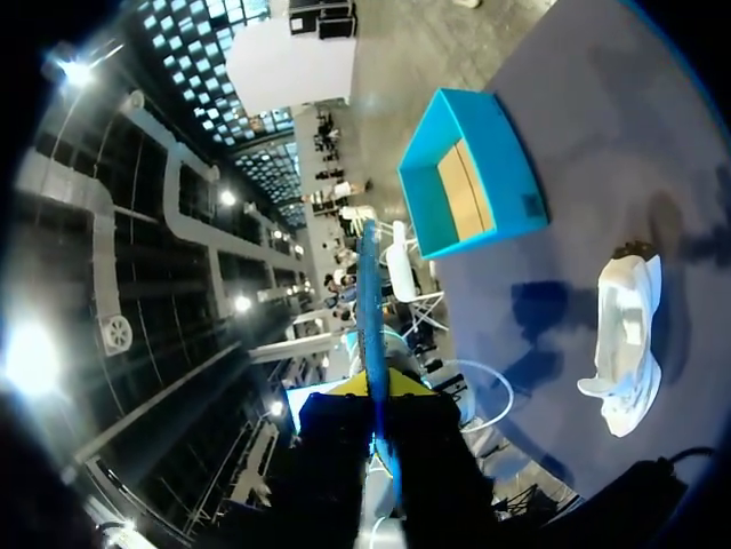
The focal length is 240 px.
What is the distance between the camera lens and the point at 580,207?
0.912ft

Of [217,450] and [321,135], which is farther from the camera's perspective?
[321,135]

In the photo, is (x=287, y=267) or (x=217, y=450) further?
(x=287, y=267)

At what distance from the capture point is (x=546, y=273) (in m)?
0.399

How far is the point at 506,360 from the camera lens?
59.0 centimetres

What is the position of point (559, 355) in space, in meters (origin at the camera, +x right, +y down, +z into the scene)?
(0.372, 0.154, 0.384)

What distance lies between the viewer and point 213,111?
3822 millimetres

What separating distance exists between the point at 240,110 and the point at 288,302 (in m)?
5.910

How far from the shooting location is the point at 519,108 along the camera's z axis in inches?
12.54

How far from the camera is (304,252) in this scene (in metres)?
7.421

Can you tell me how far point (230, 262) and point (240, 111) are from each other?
4230 mm

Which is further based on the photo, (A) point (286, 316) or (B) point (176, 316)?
(A) point (286, 316)

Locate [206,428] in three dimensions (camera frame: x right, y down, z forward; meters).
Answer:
(-3.934, 3.306, 3.563)

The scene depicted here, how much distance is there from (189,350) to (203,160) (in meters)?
4.971

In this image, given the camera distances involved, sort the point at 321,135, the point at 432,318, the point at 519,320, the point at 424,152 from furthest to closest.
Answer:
the point at 321,135, the point at 432,318, the point at 424,152, the point at 519,320

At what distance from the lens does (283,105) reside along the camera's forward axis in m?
4.404

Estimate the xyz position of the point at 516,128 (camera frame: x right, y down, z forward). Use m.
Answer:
(0.270, -0.303, 0.351)

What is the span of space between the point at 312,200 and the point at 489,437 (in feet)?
23.835

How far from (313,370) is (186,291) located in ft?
13.934

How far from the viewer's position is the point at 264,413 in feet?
18.714

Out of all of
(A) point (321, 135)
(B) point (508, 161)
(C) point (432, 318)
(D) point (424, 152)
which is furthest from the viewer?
(A) point (321, 135)

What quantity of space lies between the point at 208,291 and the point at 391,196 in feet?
15.862

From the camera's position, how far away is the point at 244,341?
5.872m
